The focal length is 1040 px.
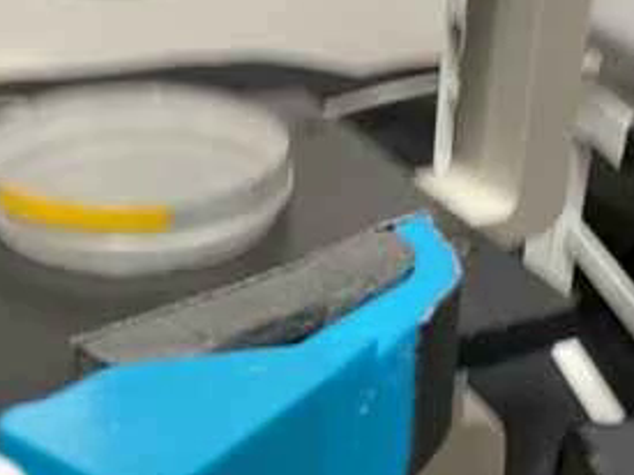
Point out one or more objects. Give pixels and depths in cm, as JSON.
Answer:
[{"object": "dish", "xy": [132, 181], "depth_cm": 27.5}]

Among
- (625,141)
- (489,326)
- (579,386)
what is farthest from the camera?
(579,386)

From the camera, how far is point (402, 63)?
3.568 feet

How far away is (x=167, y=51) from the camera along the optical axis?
1039 mm

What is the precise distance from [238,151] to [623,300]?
28.9 centimetres

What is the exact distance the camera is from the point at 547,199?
349 millimetres

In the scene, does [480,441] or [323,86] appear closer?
[480,441]

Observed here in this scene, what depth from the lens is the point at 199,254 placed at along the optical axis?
279mm

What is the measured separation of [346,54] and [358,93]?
0.278ft

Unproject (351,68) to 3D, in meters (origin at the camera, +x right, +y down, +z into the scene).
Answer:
(0.036, -0.176, 1.070)

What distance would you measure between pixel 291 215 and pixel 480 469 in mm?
102

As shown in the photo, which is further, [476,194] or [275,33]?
[275,33]

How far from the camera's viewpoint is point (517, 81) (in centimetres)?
32.8

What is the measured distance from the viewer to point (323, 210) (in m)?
0.319

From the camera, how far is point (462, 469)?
336 millimetres

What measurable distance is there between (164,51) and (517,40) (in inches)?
29.88

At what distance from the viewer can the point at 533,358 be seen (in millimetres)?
611

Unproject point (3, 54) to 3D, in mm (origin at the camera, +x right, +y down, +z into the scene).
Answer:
(-308, -179, 999)
